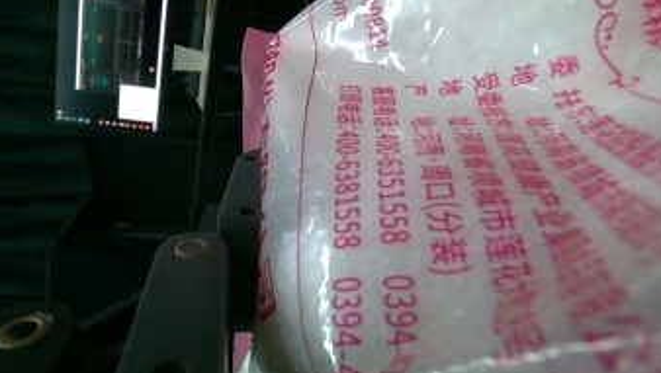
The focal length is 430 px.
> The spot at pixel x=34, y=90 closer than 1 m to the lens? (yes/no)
No
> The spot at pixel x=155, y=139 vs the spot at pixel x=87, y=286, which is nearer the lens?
The spot at pixel x=87, y=286
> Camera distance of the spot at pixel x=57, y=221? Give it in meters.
2.80 m
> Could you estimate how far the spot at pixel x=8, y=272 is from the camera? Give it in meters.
2.84 m
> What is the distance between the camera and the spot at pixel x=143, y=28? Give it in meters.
2.36 m
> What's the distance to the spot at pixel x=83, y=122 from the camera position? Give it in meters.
2.45 m
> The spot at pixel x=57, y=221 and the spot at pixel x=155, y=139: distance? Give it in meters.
0.95 m
